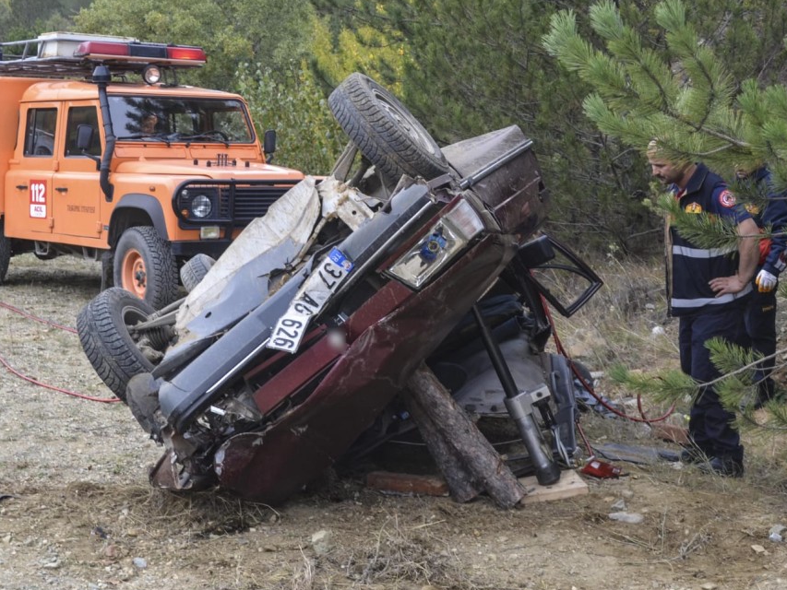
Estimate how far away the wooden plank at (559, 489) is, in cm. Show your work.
Edges: (522, 500), (588, 489)
True span ≈ 29.2 cm
Span in pixels = √((588 − 522)² + (500 − 489)²) = 67 px
Focal length ≈ 1060 px
Depth = focal length × true span ÷ span in pixels = 1060 × 29.2 ÷ 67 = 462.0 cm
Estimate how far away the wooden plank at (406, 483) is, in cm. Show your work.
Edges: (365, 480), (446, 487)
True span ≈ 36.5 cm
Span in pixels = √((446 − 365)² + (487 − 480)²) = 81 px
Depth = focal length × true span ÷ span in pixels = 1060 × 36.5 ÷ 81 = 477.7 cm
